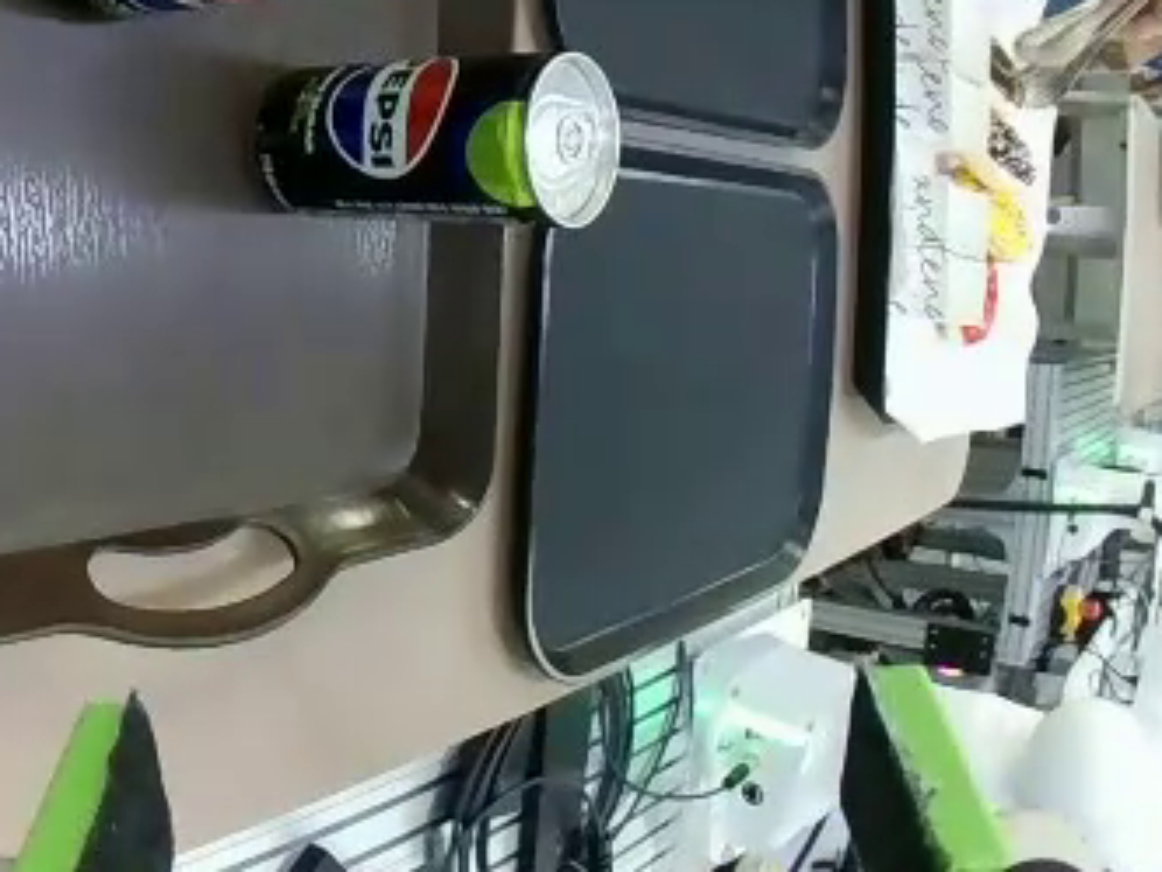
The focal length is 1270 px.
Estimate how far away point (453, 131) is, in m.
0.36
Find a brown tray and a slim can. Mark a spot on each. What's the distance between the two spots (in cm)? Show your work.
Brown tray: at (78, 351), depth ~ 38.3 cm
Slim can: at (505, 138), depth ~ 34.9 cm
Gap in the image plane ~ 14.2 cm
Depth gap = 38.3 - 34.9 = 3.4 cm
Straight-line distance = sqrt(gap in the image plane**2 + depth gap**2) = sqrt(14.2**2 + 3.4**2) = 14.6 cm
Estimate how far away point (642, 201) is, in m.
0.62
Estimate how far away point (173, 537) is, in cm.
41.4
